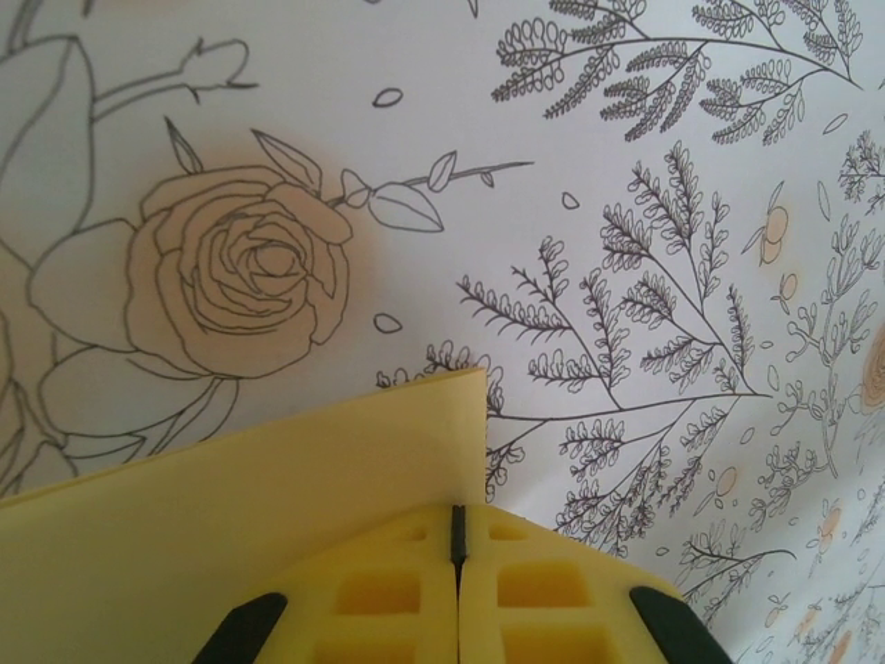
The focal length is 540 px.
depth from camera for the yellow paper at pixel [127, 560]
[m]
0.067 m
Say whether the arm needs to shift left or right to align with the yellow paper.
left
